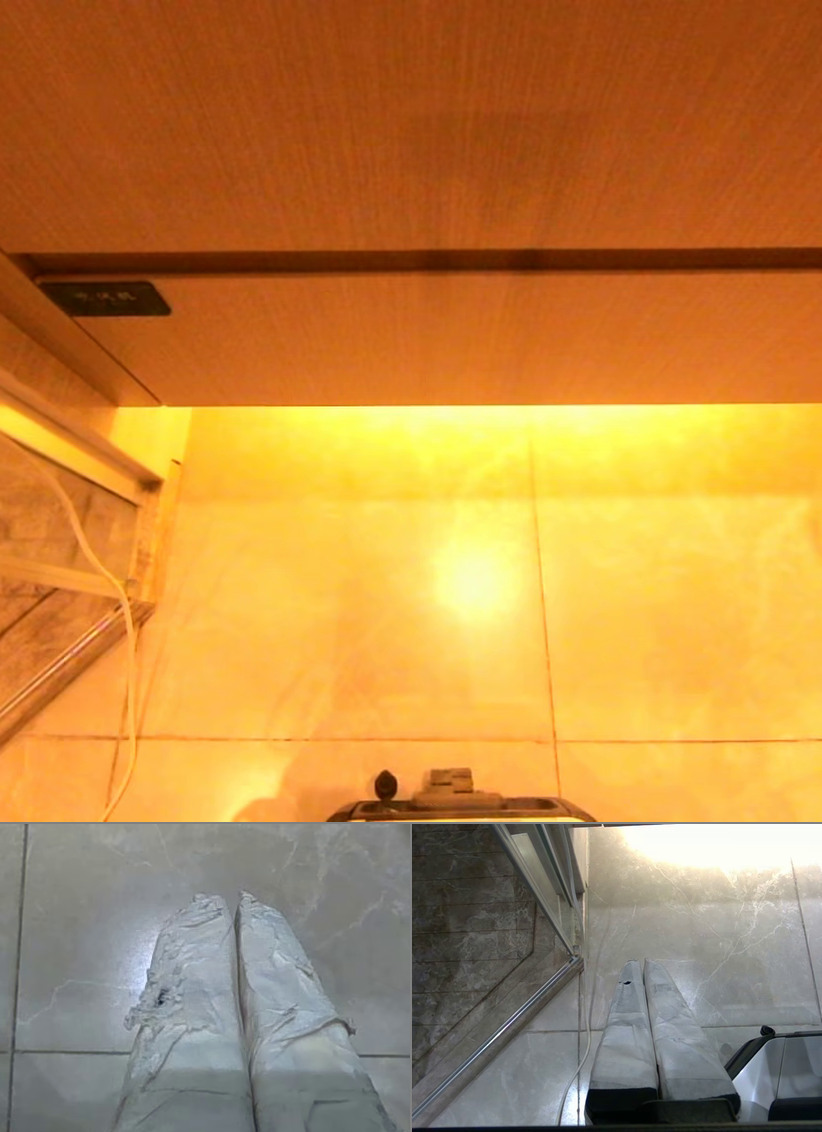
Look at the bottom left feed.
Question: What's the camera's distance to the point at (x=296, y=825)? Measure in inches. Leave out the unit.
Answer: 27.0

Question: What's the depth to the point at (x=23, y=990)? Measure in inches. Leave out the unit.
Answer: 25.5

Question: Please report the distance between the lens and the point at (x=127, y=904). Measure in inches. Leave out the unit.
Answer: 26.2

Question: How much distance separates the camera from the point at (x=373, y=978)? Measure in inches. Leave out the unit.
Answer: 26.1

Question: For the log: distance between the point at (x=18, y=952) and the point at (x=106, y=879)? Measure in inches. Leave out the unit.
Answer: 4.7

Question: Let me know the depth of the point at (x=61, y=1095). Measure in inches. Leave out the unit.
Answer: 25.0

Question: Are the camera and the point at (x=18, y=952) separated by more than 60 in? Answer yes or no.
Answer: no

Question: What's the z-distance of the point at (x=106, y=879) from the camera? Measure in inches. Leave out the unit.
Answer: 26.3

